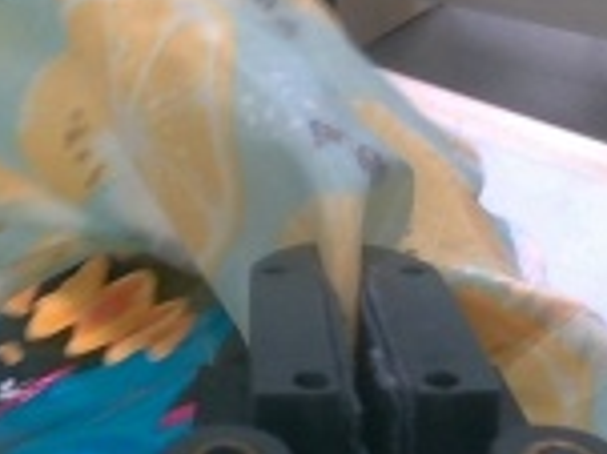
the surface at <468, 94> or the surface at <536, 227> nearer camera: the surface at <536, 227>
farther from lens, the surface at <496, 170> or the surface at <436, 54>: the surface at <436, 54>
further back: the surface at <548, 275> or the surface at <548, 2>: the surface at <548, 2>
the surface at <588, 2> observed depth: 1.56 metres
